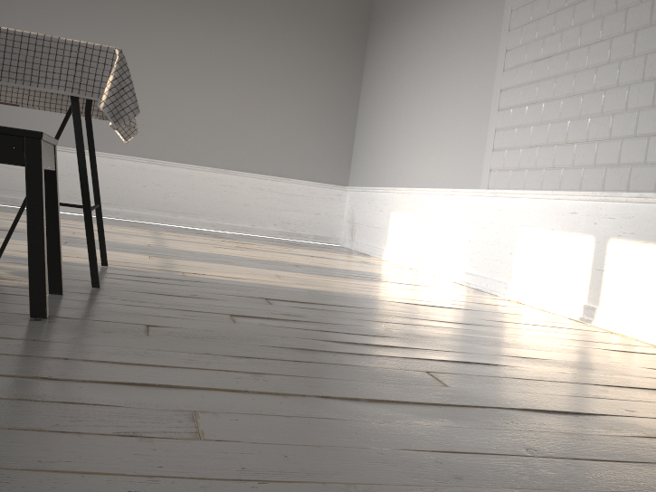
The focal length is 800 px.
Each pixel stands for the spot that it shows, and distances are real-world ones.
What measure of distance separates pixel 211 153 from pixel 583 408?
6.34 meters

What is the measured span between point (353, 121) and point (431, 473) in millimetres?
7040

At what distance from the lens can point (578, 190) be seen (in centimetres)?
377

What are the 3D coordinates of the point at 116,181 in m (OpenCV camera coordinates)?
(-1.98, -0.61, 7.55)

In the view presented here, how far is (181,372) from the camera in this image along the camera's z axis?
1618 mm

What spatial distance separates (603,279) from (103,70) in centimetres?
228

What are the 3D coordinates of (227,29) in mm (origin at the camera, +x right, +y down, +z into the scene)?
(-966, -2088, 7679)

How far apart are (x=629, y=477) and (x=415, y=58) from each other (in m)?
5.52

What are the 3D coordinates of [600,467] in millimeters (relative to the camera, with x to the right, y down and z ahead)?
(448, 363, 1315)

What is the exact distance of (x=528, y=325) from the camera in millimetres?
3201

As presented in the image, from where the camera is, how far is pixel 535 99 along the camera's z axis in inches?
169

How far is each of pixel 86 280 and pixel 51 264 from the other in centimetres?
44

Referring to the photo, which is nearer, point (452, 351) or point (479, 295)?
point (452, 351)

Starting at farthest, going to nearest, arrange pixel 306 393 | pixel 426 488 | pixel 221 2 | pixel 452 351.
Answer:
pixel 221 2 → pixel 452 351 → pixel 306 393 → pixel 426 488

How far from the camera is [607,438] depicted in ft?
4.96

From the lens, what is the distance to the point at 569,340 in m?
2.89

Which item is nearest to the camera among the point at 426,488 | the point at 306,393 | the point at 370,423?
the point at 426,488

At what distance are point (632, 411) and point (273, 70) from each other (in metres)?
6.49

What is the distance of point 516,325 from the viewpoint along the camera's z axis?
315 centimetres

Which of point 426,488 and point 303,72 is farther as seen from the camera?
point 303,72

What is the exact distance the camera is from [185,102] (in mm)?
7643

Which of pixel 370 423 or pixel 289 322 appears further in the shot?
pixel 289 322

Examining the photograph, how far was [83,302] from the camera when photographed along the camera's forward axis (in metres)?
2.33
